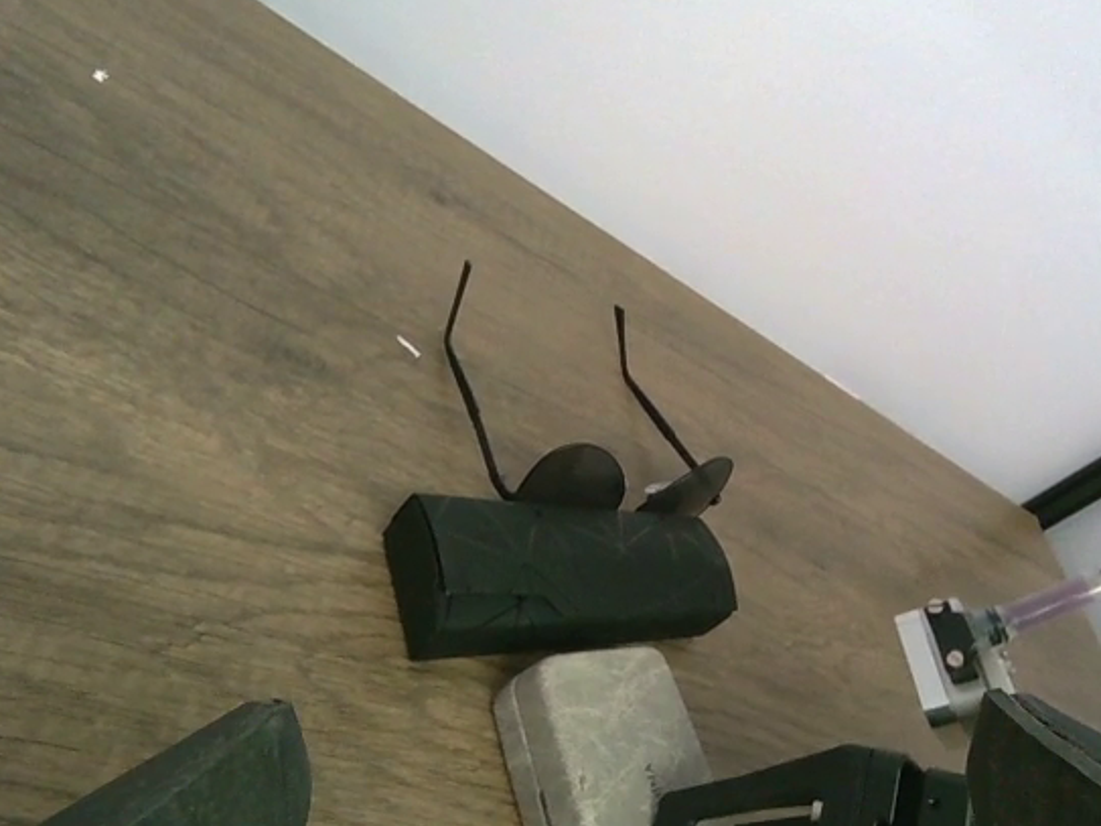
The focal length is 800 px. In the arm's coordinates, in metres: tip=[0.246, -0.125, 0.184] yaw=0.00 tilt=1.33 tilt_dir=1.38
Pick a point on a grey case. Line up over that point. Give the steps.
Grey case: at (597, 733)
Going straight down, the gripper lands: below the image
Error right in the image ≈ 0.094 m
Error up in the image ≈ 0.092 m
Image right, in the arm's axes = (cos(yaw), sin(yaw)) = (cos(0.00), sin(0.00)) = (1.000, 0.000)
Image up, in the arm's axes = (-sin(yaw), cos(yaw)) = (0.000, 1.000)
Move = error right * image right + error up * image up = 0.094 * (1.000, 0.000) + 0.092 * (0.000, 1.000) = (0.094, 0.092) m
Target = tip + move = (0.246, -0.125) + (0.094, 0.092) = (0.340, -0.033) m
Length of the move = sqrt(0.094^2 + 0.092^2) = 0.132 m
Lined up already (within 0.02 m)? 0.132 >= 0.02, so no
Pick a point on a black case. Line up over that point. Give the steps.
Black case: at (493, 579)
Going straight down, the gripper lands: below the image
Error right in the image ≈ 0.044 m
Error up in the image ≈ 0.135 m
Image right, in the arm's axes = (cos(yaw), sin(yaw)) = (cos(0.00), sin(0.00)) = (1.000, 0.000)
Image up, in the arm's axes = (-sin(yaw), cos(yaw)) = (0.000, 1.000)
Move = error right * image right + error up * image up = 0.044 * (1.000, 0.000) + 0.135 * (0.000, 1.000) = (0.044, 0.135) m
Target = tip + move = (0.246, -0.125) + (0.044, 0.135) = (0.290, 0.010) m
Length of the move = sqrt(0.044^2 + 0.135^2) = 0.142 m
Lined up already (within 0.02 m)? 0.142 >= 0.02, so no
